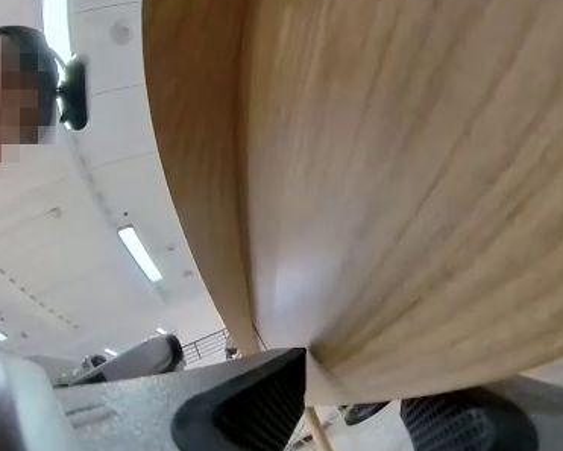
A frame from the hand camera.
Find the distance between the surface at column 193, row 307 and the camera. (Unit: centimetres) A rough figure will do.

The estimated depth of the surface at column 193, row 307 from the camera is 491 centimetres.

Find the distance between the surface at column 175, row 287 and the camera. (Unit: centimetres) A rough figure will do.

The estimated depth of the surface at column 175, row 287 from the camera is 424 centimetres.

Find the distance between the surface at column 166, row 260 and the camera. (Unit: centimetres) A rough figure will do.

The estimated depth of the surface at column 166, row 260 from the camera is 367 centimetres.

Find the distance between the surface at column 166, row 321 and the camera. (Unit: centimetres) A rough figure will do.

The estimated depth of the surface at column 166, row 321 from the camera is 483 centimetres.

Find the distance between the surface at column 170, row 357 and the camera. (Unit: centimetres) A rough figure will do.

The estimated depth of the surface at column 170, row 357 from the camera is 16 centimetres.

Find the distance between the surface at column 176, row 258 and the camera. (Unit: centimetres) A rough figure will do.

The estimated depth of the surface at column 176, row 258 from the camera is 375 centimetres.

